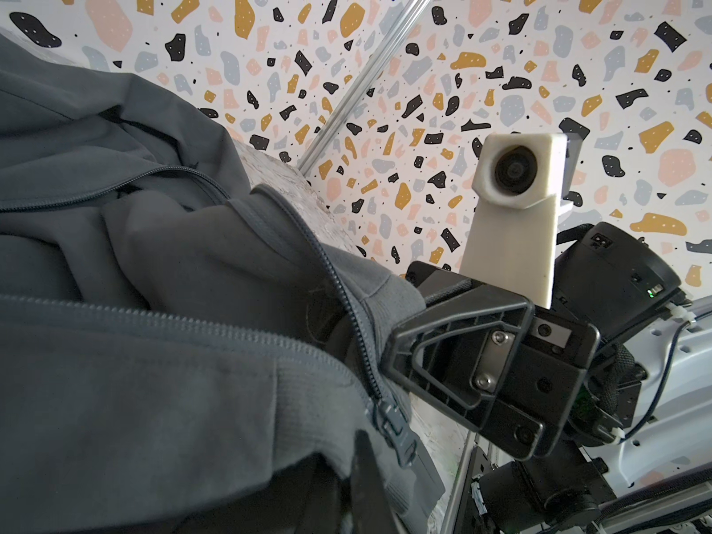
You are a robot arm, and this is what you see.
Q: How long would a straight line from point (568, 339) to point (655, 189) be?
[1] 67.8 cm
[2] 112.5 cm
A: [1]
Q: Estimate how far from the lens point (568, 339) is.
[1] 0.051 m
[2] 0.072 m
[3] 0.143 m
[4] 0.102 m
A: [3]
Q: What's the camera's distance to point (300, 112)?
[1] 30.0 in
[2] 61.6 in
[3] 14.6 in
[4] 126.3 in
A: [1]
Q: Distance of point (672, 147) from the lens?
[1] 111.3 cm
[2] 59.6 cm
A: [2]
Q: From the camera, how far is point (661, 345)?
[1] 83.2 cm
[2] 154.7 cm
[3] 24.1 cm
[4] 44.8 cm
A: [3]
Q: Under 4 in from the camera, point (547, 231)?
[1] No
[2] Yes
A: [1]
